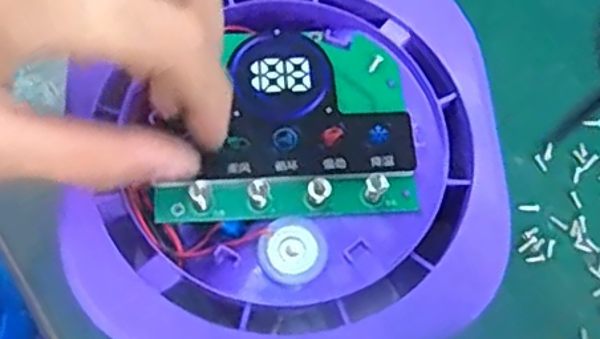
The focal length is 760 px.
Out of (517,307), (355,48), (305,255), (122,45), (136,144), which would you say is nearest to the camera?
(122,45)

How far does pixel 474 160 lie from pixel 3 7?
15.4 cm

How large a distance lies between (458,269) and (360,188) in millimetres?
39

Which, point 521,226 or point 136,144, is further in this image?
point 521,226

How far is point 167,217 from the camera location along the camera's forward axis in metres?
0.234

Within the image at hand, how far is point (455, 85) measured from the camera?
0.855 ft

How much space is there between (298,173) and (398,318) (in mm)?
54

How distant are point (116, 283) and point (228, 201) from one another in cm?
4.2

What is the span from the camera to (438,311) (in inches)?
8.87

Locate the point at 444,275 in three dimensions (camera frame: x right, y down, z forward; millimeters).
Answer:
(44, 32, 231)

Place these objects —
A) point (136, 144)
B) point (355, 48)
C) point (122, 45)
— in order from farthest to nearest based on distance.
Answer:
point (355, 48) → point (136, 144) → point (122, 45)

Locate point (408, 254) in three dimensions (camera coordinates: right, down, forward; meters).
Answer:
(0.033, 0.026, 0.233)

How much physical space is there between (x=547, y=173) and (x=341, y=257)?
0.156m

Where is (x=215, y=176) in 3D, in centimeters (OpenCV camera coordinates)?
(-2.6, 0.2, 23.4)

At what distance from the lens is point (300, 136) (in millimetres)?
242

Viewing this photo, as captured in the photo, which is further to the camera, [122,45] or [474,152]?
[474,152]

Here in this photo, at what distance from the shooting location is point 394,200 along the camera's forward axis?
0.789 feet

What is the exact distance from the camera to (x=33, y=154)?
0.195m

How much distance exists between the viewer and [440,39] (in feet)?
0.866

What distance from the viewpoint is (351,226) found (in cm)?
23.7

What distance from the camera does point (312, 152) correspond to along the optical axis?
0.240m

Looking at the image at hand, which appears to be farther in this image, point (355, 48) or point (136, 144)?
point (355, 48)
